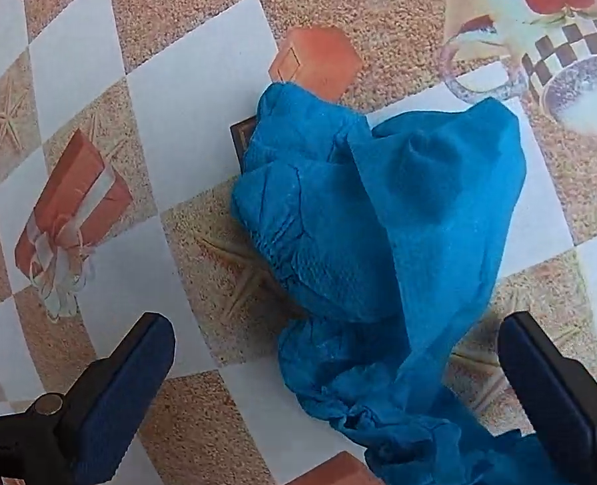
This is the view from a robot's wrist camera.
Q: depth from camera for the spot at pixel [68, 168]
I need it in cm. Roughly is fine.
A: 17 centimetres from the camera.
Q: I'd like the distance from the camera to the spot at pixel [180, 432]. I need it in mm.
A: Estimated at 162 millimetres.
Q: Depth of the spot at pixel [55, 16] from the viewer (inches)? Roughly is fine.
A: About 6 inches from the camera.
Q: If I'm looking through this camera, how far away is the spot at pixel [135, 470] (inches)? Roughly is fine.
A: Roughly 7 inches.
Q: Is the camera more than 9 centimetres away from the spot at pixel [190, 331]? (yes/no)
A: Yes.
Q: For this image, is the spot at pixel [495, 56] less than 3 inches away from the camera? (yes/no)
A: No.
